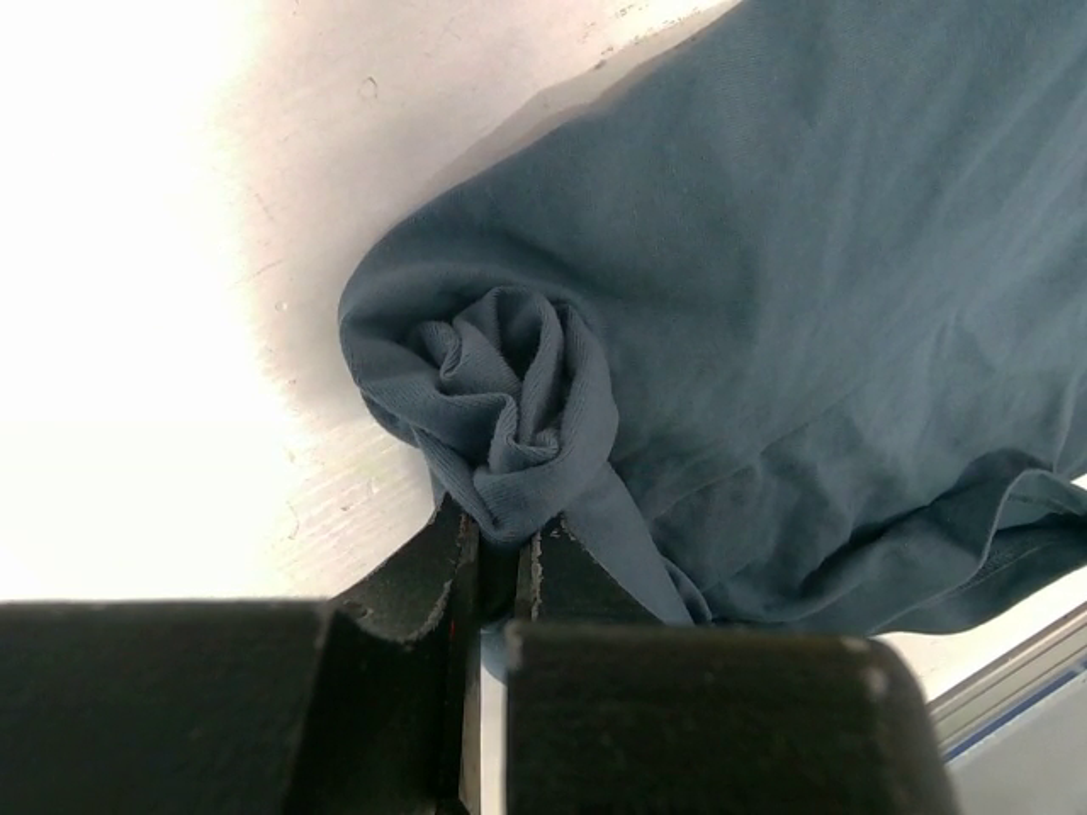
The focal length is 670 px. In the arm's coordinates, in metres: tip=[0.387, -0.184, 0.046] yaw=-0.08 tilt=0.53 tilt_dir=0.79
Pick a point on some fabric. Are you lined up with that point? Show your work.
Fabric: at (753, 323)
Where the gripper would land: (481, 433)
Gap right in the picture ≈ 0.073 m
Gap up in the picture ≈ 0.024 m
Picture right, in the arm's axes = (cos(yaw), sin(yaw)) = (cos(-0.08), sin(-0.08)) = (0.997, -0.080)
Picture up, in the arm's axes = (-sin(yaw), cos(yaw)) = (0.080, 0.997)
Move = gap right × picture right + gap up × picture up = 0.073 × (0.997, -0.080) + 0.024 × (0.080, 0.997) = (0.075, 0.018) m
New position = tip + move = (0.387, -0.184) + (0.075, 0.018) = (0.462, -0.166) m
Distance to move = √(0.075² + 0.018²) = 0.077 m
Lined up (within 0.02 m)? 0.077 ≥ 0.02, so no
